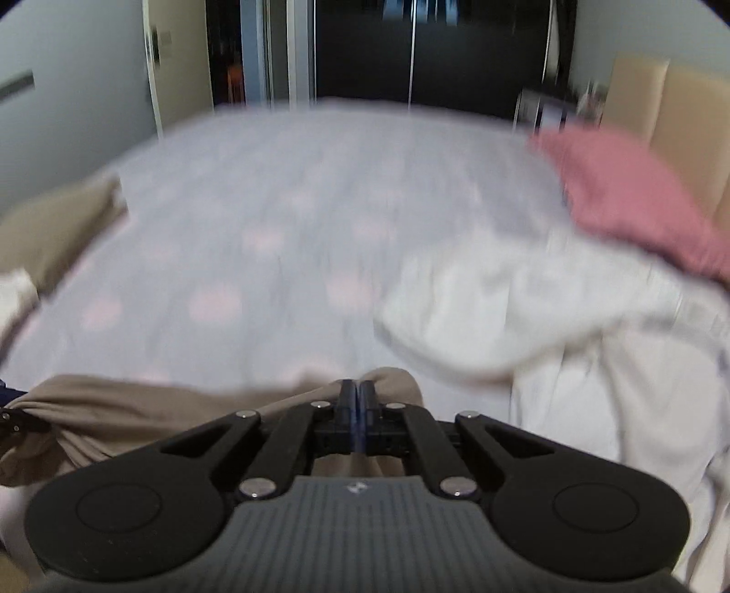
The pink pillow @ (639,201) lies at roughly 543 mm from the camera.
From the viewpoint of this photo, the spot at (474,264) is 418 mm away.
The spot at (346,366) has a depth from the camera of 343 mm.
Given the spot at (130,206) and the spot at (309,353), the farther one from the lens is the spot at (130,206).
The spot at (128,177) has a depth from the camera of 786 mm.
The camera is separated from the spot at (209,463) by 61 mm.
